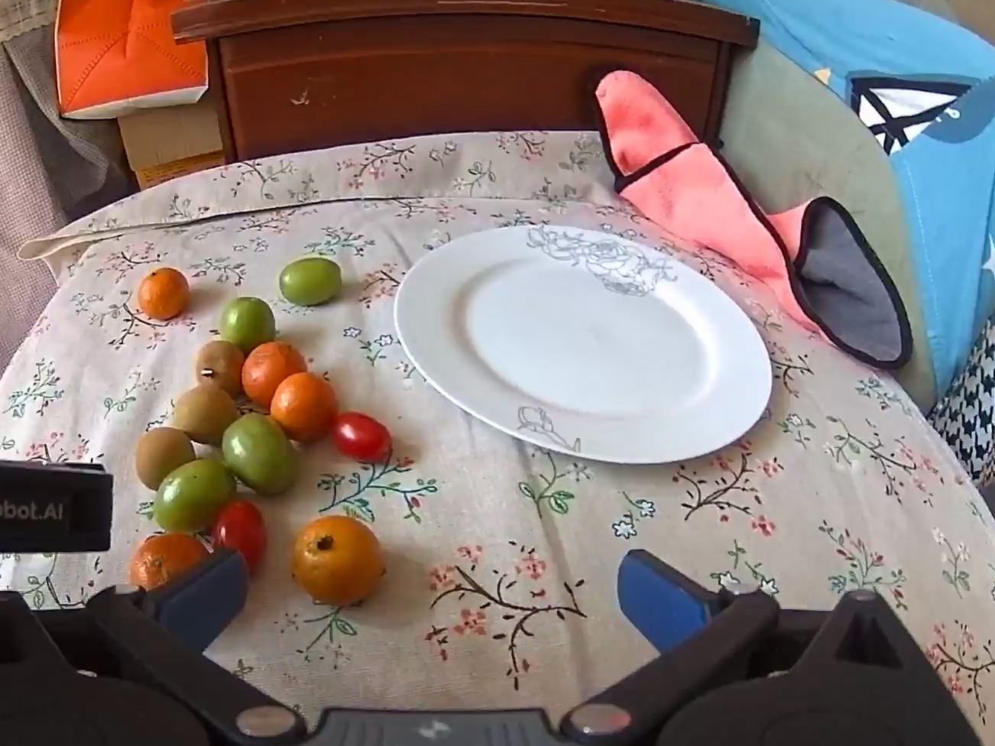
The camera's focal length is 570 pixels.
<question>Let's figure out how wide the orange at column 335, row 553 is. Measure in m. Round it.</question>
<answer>approx. 0.03 m</answer>
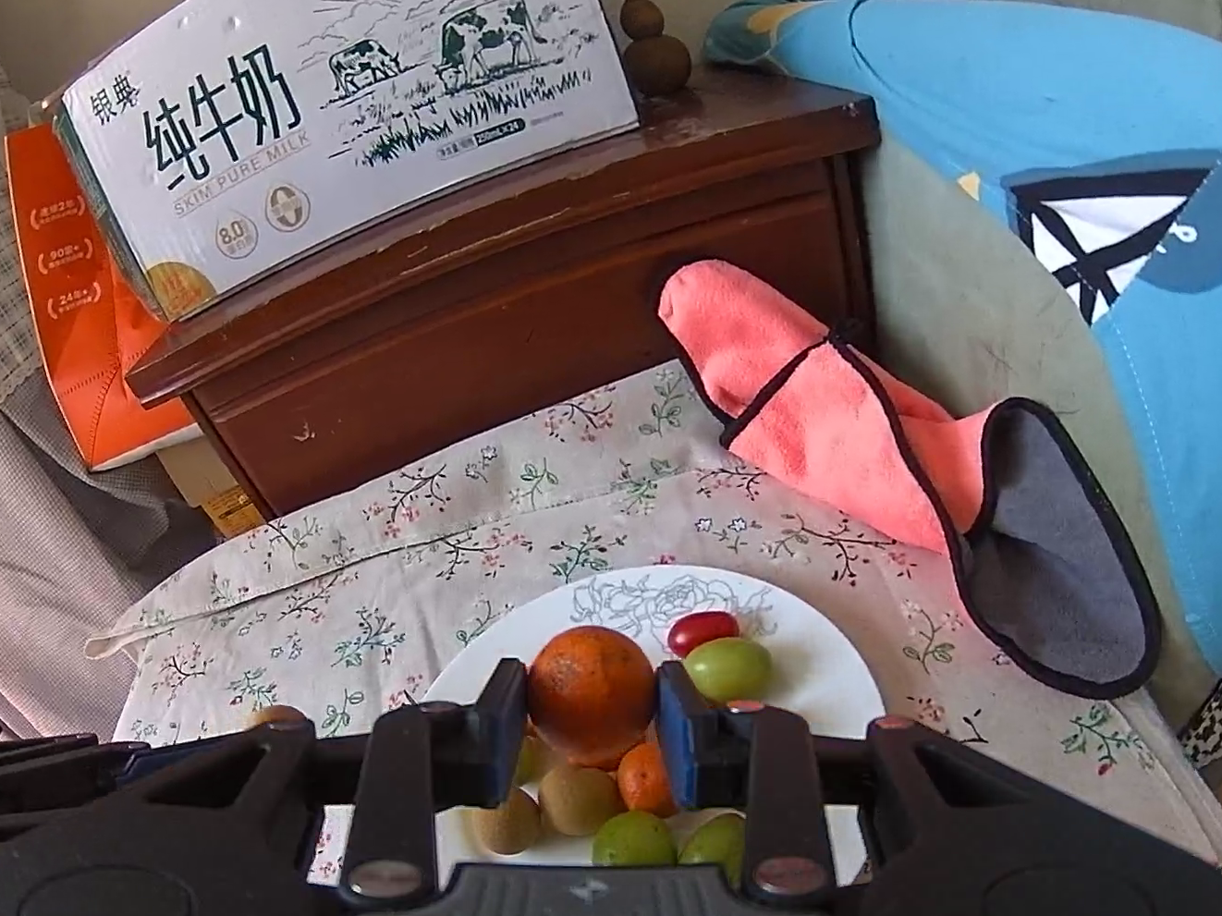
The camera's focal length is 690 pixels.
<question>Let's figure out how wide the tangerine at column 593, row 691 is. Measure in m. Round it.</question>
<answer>approx. 0.03 m</answer>
